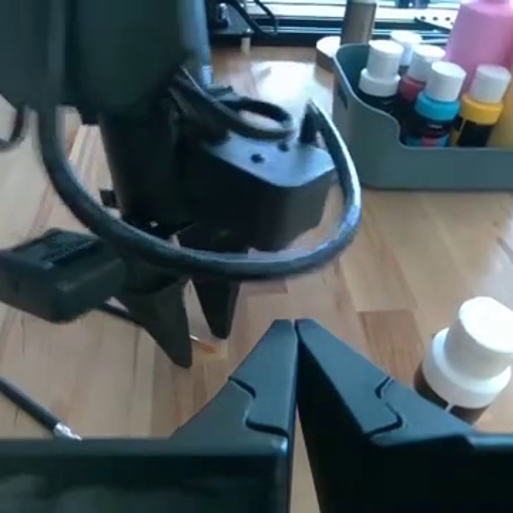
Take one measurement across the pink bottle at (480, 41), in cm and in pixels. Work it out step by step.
Physical span ≈ 4.8 cm
Endpoints: (452, 30), (509, 52)
Apparent span = √((509 - 452)² + (52 - 30)²) = 61 px
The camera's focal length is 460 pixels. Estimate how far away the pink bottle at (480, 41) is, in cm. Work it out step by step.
Depth = focal length · physical span / apparent span = 460 · 4.8 / 61 = 36.2 cm
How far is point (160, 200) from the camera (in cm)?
21.0
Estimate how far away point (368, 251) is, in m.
0.354
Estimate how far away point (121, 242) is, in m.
0.140
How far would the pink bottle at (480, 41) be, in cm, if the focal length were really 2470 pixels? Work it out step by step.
Depth = focal length · physical span / apparent span = 2470 · 4.8 / 61 = 194.4 cm
